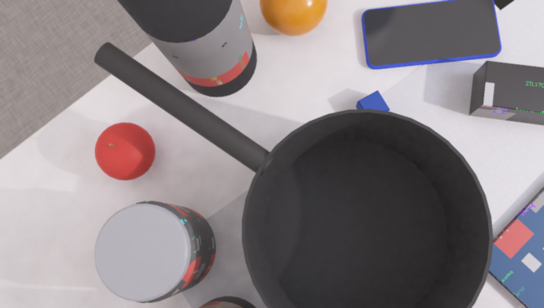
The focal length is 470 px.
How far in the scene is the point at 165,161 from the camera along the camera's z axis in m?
0.527

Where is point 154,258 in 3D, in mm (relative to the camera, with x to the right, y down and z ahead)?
(-100, 88, 402)

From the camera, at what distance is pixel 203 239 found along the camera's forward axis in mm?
450

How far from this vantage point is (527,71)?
46.4cm

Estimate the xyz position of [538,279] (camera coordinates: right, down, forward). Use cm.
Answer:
(25.8, 12.1, 46.0)

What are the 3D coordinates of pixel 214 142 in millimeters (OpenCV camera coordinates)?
(-49, -10, 404)

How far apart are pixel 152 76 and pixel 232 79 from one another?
11.2 centimetres

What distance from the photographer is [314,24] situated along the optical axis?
496 millimetres

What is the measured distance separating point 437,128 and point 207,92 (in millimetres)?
250

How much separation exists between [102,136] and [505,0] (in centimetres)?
91.7

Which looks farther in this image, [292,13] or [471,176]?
[292,13]

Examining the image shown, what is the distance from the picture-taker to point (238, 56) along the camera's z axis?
458mm

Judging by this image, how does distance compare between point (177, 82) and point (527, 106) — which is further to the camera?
point (177, 82)

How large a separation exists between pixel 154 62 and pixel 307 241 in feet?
0.877

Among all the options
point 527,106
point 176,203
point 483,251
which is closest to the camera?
point 483,251

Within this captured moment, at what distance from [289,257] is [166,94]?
0.212m

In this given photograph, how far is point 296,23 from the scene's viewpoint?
19.18 inches

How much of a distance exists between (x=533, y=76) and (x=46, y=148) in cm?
52.3

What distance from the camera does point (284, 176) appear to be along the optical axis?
50.8 cm

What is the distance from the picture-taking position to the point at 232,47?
17.06 inches

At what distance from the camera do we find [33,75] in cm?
129.8

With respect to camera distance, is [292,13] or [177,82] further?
[177,82]

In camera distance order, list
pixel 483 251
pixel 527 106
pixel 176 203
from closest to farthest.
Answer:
pixel 483 251
pixel 527 106
pixel 176 203
